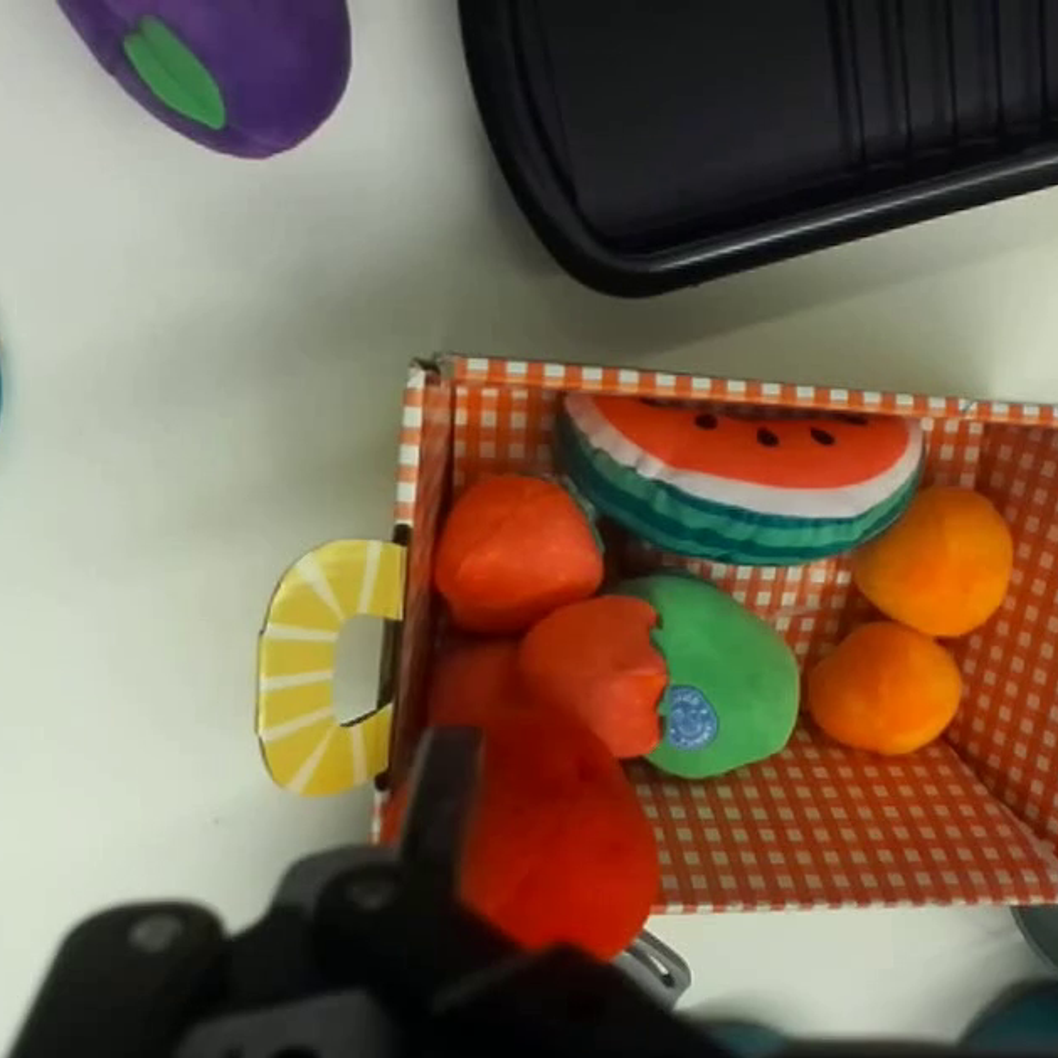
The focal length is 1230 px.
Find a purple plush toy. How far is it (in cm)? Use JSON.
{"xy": [236, 64], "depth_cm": 32.3}
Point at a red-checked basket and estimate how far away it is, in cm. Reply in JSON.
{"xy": [968, 821], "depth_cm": 46.9}
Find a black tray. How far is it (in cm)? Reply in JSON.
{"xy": [729, 132], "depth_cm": 41.7}
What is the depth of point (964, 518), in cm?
44.5
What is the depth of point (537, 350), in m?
0.438
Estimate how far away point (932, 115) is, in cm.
43.2
